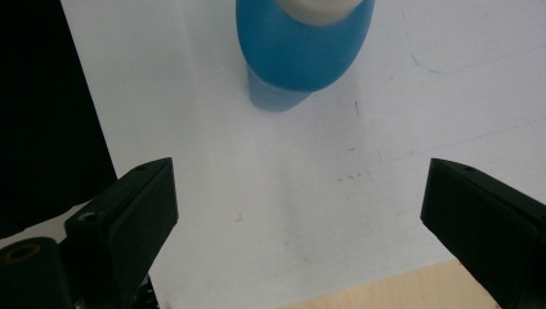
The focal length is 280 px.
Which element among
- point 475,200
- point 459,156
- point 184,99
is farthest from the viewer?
point 459,156

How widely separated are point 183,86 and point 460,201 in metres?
0.235

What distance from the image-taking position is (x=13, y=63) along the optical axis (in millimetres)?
312

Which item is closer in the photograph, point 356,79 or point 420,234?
point 356,79

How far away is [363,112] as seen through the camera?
10.65 inches

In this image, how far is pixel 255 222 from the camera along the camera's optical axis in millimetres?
276

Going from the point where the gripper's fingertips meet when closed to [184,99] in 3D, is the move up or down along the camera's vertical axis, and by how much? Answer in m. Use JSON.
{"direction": "up", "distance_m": 0.059}

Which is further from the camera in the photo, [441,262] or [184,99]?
[441,262]

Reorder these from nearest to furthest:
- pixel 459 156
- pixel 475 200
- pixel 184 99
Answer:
pixel 475 200 < pixel 184 99 < pixel 459 156

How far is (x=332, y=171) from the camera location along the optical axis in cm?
27.6

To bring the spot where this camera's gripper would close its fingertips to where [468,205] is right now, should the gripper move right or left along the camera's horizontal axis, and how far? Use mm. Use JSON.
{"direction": "right", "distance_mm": 46}

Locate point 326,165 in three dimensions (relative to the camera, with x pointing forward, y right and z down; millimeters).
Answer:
(274, 54, 10)

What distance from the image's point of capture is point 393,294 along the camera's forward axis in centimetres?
29.7

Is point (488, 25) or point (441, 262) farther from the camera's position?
point (441, 262)

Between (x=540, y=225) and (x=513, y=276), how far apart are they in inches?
0.55

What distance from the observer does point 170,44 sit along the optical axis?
0.823 feet

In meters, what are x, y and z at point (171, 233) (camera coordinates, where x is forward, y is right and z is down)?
(0.270, -0.097, 0.076)

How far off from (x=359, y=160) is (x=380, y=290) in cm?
14.2

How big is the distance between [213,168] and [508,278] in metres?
0.231

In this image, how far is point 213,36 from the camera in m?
0.253

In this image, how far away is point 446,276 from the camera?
0.298 m

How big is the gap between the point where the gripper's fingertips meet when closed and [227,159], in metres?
0.163

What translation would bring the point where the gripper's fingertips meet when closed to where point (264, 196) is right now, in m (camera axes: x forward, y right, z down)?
(0.161, -0.016, 0.032)

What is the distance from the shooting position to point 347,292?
0.958 ft

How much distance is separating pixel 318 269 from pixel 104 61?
285 millimetres

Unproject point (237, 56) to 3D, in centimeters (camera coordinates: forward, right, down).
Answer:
(25.6, -3.1, -9.1)

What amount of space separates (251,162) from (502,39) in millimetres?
273
